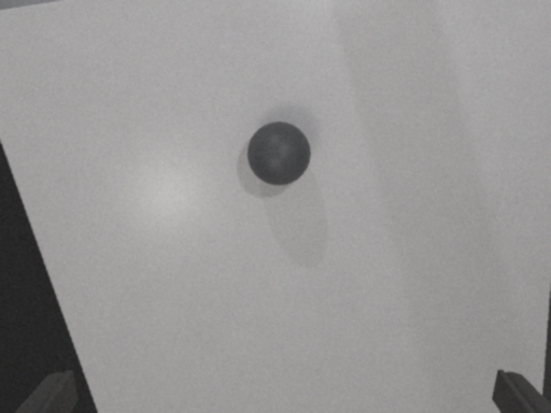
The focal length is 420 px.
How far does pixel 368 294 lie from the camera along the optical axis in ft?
1.515

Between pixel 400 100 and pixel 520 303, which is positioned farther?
pixel 520 303

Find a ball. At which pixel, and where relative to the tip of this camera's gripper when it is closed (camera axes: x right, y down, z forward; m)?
[279,153], offset (0.001, -0.088, 0.247)

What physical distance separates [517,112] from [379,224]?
6.59 inches

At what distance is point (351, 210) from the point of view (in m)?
0.430

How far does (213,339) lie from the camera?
47.1 cm

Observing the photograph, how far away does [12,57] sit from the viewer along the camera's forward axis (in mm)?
370

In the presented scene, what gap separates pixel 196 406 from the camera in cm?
50.0

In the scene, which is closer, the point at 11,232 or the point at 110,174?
the point at 110,174

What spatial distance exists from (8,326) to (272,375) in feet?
1.756

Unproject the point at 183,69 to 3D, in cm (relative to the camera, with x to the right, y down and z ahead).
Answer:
(-8.2, -12.3, 38.0)

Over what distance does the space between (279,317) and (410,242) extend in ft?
0.534

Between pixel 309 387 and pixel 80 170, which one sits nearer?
pixel 80 170

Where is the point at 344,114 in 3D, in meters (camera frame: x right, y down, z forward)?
(0.065, -0.086, 0.399)

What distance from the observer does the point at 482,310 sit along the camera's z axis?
47.5 cm

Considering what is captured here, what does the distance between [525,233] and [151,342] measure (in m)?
0.419

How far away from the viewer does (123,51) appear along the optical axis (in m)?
0.372

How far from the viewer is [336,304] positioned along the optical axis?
1.523ft
